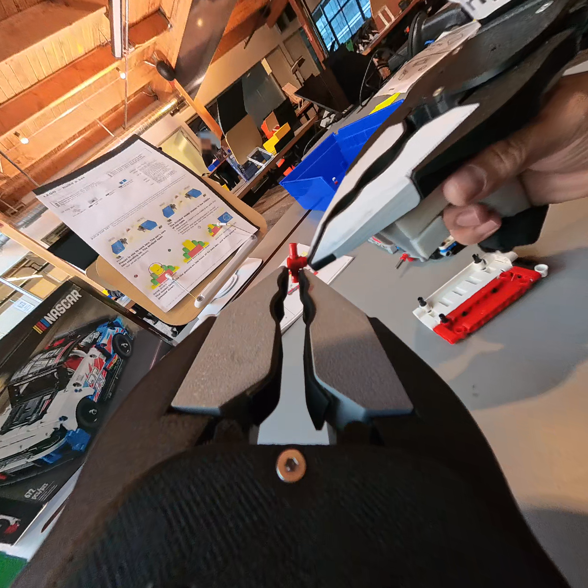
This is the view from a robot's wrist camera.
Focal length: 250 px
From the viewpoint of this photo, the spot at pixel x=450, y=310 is 23cm away.
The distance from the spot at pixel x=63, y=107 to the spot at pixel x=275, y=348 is 699cm.
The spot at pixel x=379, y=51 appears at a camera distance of 116cm.
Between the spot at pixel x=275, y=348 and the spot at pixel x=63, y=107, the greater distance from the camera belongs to the spot at pixel x=63, y=107.
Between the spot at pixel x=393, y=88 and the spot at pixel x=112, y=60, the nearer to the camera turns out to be the spot at pixel x=393, y=88.
